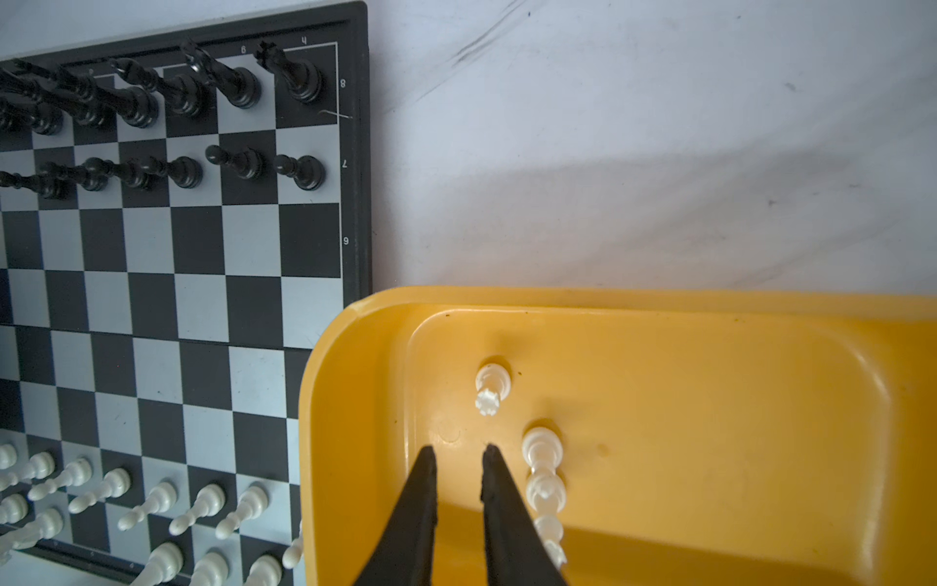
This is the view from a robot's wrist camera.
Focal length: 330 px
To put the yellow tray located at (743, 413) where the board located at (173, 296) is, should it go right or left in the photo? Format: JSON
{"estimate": "left"}

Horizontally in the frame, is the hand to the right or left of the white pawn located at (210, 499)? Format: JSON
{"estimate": "right"}

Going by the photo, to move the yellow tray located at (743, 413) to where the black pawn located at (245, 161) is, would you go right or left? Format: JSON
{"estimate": "left"}

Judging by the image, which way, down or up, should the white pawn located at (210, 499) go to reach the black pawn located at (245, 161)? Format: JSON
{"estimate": "up"}

